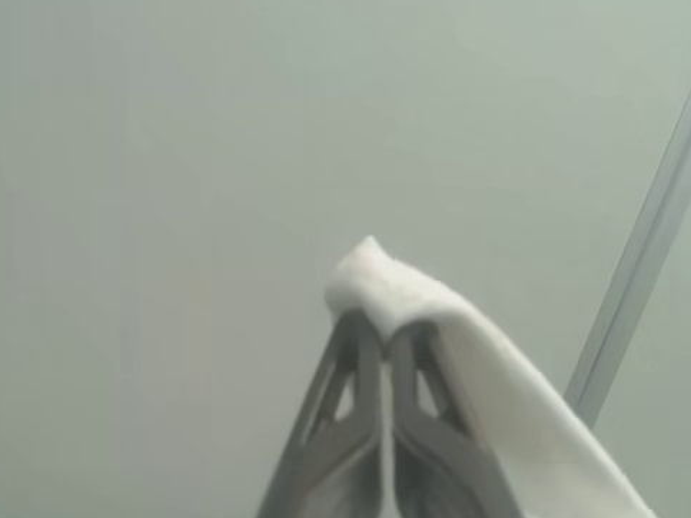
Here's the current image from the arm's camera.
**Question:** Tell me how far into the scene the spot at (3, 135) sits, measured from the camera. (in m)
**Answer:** About 0.611 m.

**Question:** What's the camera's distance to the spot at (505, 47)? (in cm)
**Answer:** Around 76.5 cm.

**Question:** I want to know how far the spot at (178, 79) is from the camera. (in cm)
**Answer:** Approximately 65.3 cm.

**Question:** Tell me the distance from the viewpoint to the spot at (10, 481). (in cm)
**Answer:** The spot at (10, 481) sits about 65.4 cm away.

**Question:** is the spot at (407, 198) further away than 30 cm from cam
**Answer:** Yes.

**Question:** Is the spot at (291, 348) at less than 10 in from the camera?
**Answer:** No.

